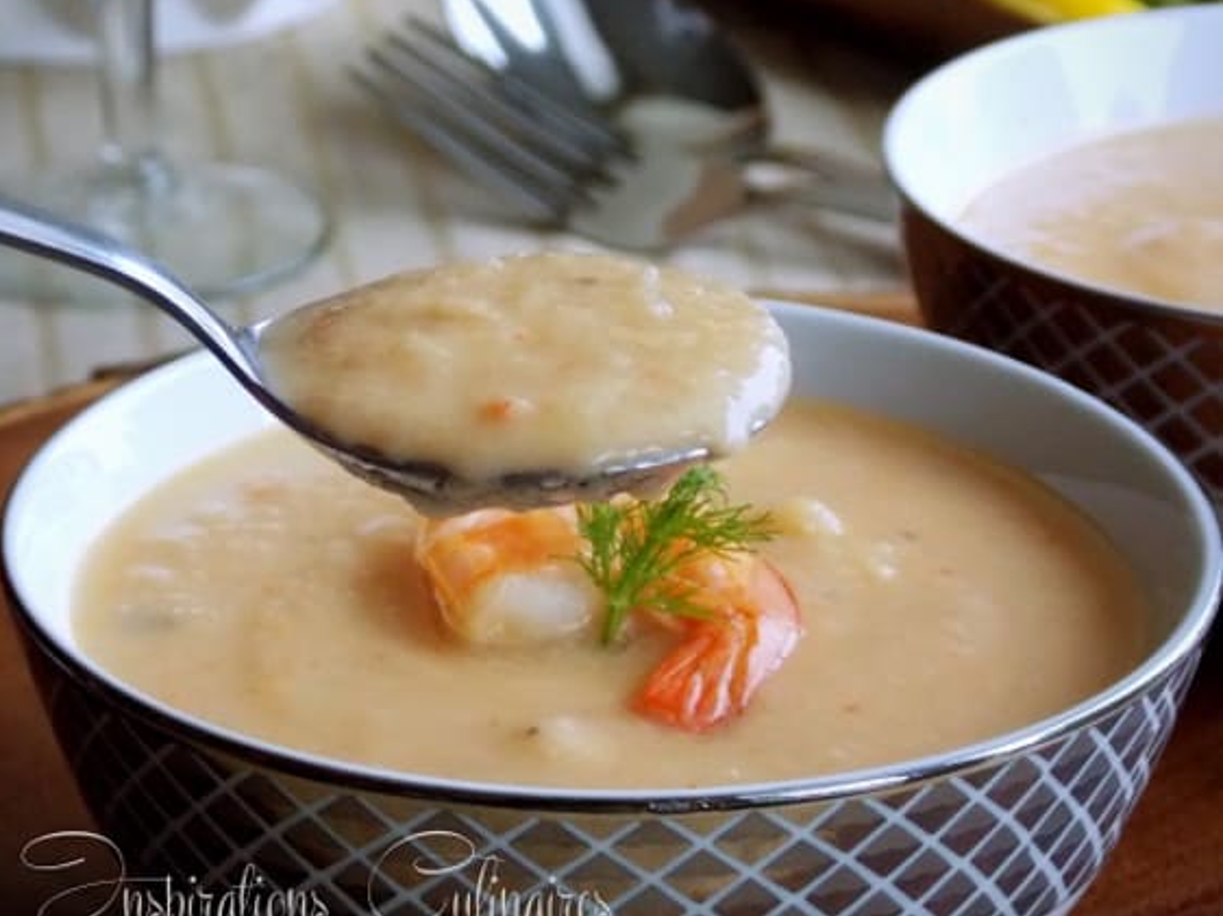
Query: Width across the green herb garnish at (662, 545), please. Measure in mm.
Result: 19 mm
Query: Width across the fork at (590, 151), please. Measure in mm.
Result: 21 mm
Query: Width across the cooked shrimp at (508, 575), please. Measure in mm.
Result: 15 mm
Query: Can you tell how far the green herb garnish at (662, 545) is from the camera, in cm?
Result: 39.0 cm
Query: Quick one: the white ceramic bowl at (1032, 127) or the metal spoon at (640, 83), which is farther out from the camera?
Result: the metal spoon
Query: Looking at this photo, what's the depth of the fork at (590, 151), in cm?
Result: 62.2 cm
